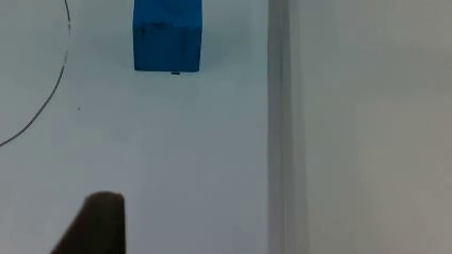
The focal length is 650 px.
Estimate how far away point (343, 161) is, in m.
0.440
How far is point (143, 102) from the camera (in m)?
0.475
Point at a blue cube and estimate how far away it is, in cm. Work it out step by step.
Location: (168, 18)
Edge pixels: (133, 24), (202, 25)
Size in pixels = √((202 - 133)² + (25 - 24)²) = 69 px
Real size ≈ 4.8 cm
Depth = focal length × real size / size in pixels = 650 × 4.8 / 69 = 45.2 cm
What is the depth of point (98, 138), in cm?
45.6
